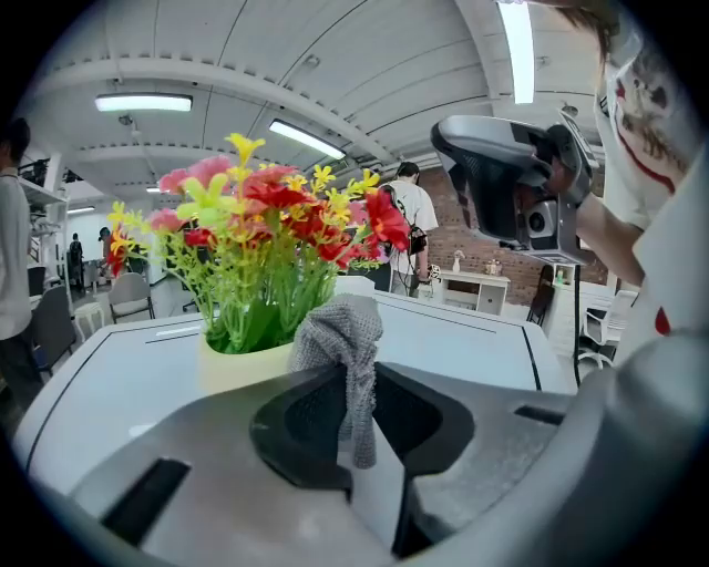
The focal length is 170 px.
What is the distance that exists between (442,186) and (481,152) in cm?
314.2

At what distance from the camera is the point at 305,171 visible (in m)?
3.574

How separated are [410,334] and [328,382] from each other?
0.240 metres

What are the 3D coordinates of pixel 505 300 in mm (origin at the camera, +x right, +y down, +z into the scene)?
(2262, 294, 2038)

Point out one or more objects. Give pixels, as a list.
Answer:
- pale yellow flower pot [238,364]
- grey knitted cloth [345,333]

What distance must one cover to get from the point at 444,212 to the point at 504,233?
2.983 meters

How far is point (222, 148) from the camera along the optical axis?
85.49 inches

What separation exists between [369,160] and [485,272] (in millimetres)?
3005

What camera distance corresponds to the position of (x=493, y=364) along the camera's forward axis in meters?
0.185

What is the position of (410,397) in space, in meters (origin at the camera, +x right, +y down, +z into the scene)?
(0.029, 0.062, 0.077)

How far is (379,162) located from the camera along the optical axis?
2.828m

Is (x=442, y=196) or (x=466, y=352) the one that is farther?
(x=442, y=196)

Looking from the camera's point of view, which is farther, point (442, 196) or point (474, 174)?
point (442, 196)

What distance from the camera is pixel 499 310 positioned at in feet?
6.245

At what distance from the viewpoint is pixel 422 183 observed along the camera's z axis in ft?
8.862

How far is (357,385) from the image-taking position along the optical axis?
0.280 ft

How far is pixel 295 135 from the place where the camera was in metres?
1.763

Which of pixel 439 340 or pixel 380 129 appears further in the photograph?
pixel 380 129
